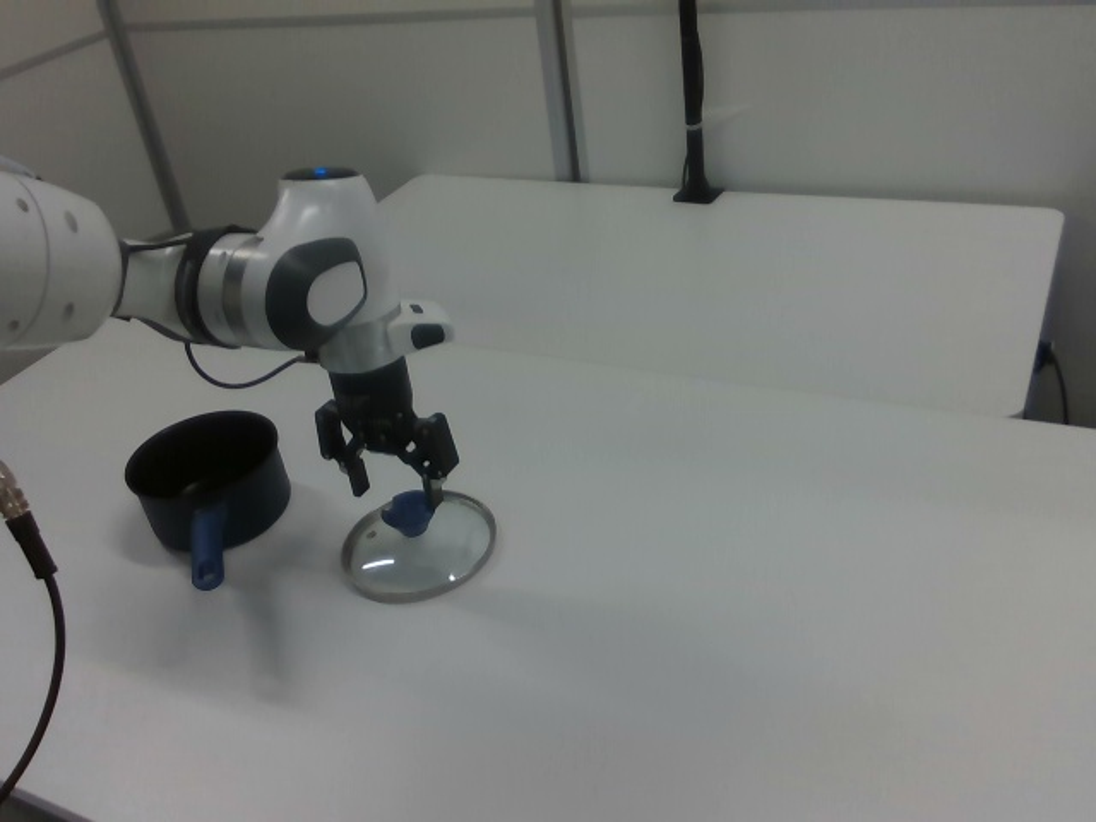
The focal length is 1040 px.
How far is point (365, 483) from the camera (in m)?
1.09
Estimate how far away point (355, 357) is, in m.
0.95
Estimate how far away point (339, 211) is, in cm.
88.6
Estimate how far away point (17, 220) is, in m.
0.61
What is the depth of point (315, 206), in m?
0.87
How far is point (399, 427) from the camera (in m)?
1.01
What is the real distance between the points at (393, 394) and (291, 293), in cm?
18.3
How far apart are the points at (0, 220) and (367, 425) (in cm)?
46.5
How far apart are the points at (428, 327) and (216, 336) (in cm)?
19.3
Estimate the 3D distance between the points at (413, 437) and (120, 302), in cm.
31.8
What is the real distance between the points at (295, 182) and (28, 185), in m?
0.27
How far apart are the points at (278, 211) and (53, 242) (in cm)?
26.4
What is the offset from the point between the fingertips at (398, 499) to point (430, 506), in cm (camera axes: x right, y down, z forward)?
3.7, 0.4, -3.2
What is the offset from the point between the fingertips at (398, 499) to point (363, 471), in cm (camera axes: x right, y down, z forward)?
-3.8, -2.8, 1.4
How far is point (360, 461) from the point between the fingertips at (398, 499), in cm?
5.6
